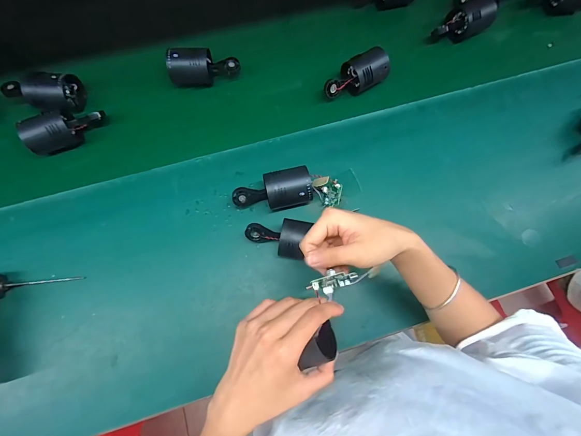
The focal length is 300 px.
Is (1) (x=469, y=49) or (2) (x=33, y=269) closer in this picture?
(2) (x=33, y=269)

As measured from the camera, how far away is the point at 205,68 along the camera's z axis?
1.617 feet

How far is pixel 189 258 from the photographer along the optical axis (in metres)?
0.445

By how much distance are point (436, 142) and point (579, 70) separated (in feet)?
1.104

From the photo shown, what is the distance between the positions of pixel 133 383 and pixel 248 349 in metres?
0.233

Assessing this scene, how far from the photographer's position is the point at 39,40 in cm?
85.8

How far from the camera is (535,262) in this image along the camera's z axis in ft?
1.496

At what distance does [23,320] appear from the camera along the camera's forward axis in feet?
1.359

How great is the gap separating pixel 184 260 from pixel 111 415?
207 mm

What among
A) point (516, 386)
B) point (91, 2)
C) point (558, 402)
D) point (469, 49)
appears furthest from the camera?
point (91, 2)

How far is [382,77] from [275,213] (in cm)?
30.5

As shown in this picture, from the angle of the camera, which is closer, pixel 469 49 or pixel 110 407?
pixel 110 407

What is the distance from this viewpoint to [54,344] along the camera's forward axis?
40.2 centimetres

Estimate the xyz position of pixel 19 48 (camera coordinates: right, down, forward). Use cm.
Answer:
(-76.8, -47.9, 83.7)

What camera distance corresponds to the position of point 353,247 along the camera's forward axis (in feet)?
0.930

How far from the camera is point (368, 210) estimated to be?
0.494m

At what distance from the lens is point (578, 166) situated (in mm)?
522

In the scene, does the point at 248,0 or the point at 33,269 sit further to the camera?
the point at 248,0

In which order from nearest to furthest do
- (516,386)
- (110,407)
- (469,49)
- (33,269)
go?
(516,386), (110,407), (33,269), (469,49)

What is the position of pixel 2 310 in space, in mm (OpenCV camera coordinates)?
(-407, 131, 417)

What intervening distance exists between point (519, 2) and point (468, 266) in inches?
23.09

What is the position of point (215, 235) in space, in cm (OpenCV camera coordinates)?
(-11.4, 2.6, 45.1)

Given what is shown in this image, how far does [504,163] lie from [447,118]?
12.4 centimetres
